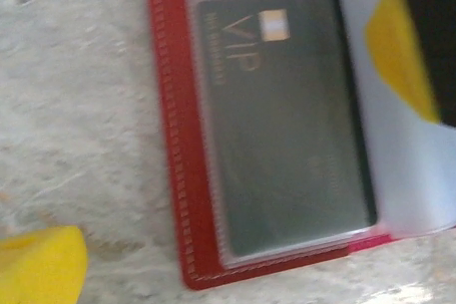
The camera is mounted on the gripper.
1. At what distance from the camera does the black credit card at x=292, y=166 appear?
Estimated at 14.3 centimetres.
